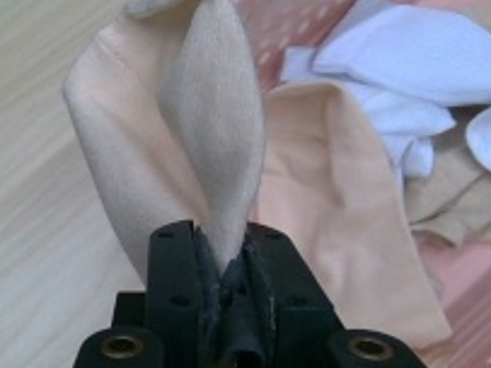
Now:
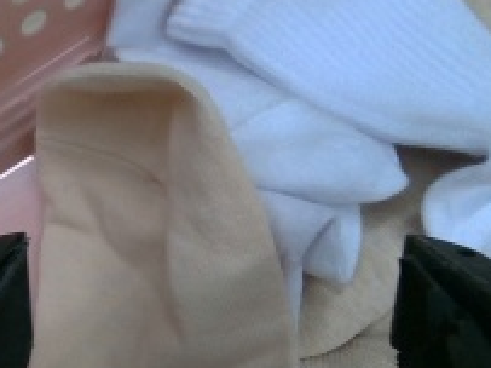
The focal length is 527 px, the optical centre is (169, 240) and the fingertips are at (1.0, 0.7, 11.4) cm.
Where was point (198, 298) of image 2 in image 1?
[349, 185]
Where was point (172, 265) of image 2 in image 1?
[335, 171]
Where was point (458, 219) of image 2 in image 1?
out of view
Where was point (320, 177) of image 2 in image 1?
[405, 125]
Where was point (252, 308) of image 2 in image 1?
[377, 188]
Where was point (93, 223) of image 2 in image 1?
[284, 170]
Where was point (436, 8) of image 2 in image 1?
[467, 34]
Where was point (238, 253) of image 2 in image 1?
[367, 158]
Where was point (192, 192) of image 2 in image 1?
[341, 133]
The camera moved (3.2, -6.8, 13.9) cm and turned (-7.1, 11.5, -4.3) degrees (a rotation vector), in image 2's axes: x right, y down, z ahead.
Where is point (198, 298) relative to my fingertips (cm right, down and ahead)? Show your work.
In image 1: (349, 185)
Lens distortion: small
Without the rotation = (349, 185) rotated by (7.1, -11.5, 4.3) degrees = (245, 131)
Parallax in y = 131 - 298 = -167 px
Pixels from centre = 131 - 240 = -109 px
Depth = (focal length * move down - pixels from centre * move ahead) / parallax = (527 * (-6.8) - (-109) * 13.9) / (-167) = (-3583.6 - (-1515.1)) / (-167) = -2068.5 / (-167) = 12.4 cm
Right of the camera = (x - centre x) * depth / focal length = (198 - 169) * 12.4 / 527 = 0.7 cm
Down from the camera = (y - centre y) * depth / focal length = (298 - 240) * 12.4 / 527 = 1.4 cm
From the fingertips = (right, down, depth) - fingertips = (0.7, 1.4, 12.4) - (1.0, 0.7, 11.4) = (-0.3, 0.7, 1.0) cm
Between the fingers? maybe
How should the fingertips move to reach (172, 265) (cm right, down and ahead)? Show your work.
In image 1: (335, 171)
Lens distortion: small
Without the rotation = (335, 171) rotated by (7.1, -11.5, 4.3) degrees = (234, 116)
Parallax in y = 116 - 265 = -149 px
Pixels from centre = 116 - 240 = -124 px
Depth = (focal length * move down - pixels from centre * move ahead) / parallax = (527 * (-6.8) - (-124) * 13.9) / (-149) = (-3583.6 - (-1723.6)) / (-149) = -1860 / (-149) = 12.5 cm
Right of the camera = (x - centre x) * depth / focal length = (172 - 169) * 12.5 / 527 = 0.1 cm
Down from the camera = (y - centre y) * depth / focal length = (265 - 240) * 12.5 / 527 = 0.6 cm
From the fingertips = (right, down, depth) - fingertips = (0.1, 0.6, 12.5) - (1.0, 0.7, 11.4) = (-0.9, -0.1, 1.1) cm
Between the fingers? maybe
